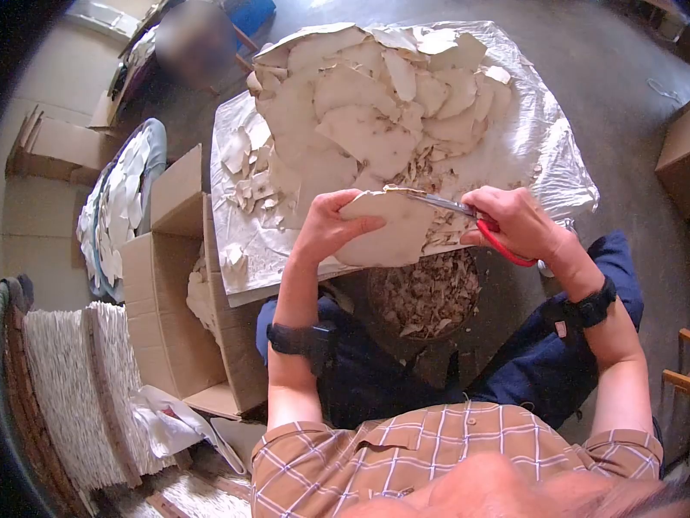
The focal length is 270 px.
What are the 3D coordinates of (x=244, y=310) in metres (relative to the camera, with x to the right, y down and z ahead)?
(-0.259, 0.128, 0.635)

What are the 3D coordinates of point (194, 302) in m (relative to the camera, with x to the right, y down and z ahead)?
(-0.580, 0.156, 0.888)

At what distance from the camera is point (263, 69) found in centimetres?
34.6

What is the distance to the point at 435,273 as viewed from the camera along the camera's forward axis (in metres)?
0.647

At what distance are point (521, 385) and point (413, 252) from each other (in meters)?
0.288

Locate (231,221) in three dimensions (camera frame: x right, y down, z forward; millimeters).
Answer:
(-282, -94, 611)

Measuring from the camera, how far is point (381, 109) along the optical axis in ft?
1.201

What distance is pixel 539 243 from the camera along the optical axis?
0.229 metres

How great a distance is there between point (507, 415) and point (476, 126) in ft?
1.423

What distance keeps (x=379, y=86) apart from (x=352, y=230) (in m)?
0.241

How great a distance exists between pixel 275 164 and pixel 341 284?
383 mm

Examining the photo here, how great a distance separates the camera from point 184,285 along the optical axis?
88.0 centimetres

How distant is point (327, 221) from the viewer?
11.75 inches

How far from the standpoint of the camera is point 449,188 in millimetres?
426

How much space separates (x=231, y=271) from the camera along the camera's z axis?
0.592 metres

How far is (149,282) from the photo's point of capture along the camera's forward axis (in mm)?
775
